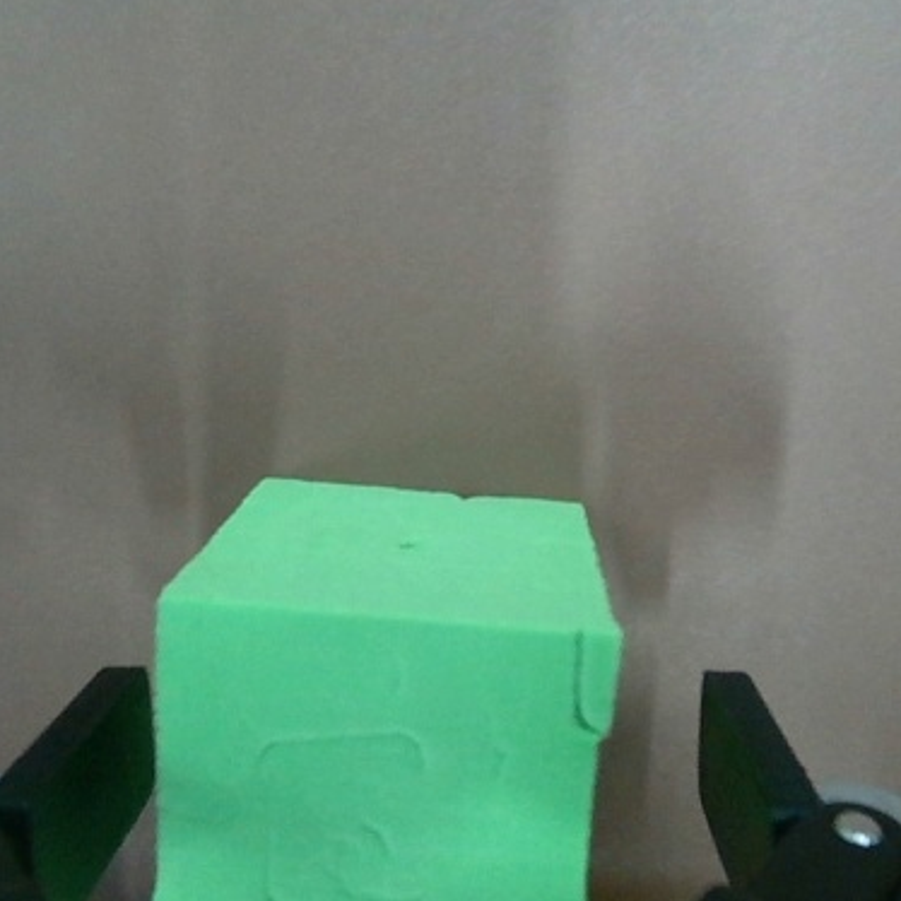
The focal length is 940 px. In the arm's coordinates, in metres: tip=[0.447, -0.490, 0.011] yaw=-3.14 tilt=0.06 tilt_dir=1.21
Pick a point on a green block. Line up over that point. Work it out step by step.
Green block: pixel (379, 723)
Where the gripper would land: (426, 724)
Offset right in the picture ≈ -0.002 m
Offset up in the picture ≈ 0.023 m
Picture right, in the arm's axes = (cos(yaw), sin(yaw)) = (cos(-3.14), sin(-3.14)) = (-1.000, -0.002)
Picture up, in the arm's axes = (-sin(yaw), cos(yaw)) = (0.002, -1.000)
Move = offset right × picture right + offset up × picture up = -0.002 × (-1.000, -0.002) + 0.023 × (0.002, -1.000) = (0.002, -0.023) m
Target = tip + move = (0.447, -0.490) + (0.002, -0.023) = (0.449, -0.513) m
Length of the move = √(0.002² + (-0.023)²) = 0.023 m
Lined up to begin with (within 0.02 m)? 0.023 ≥ 0.02, so no
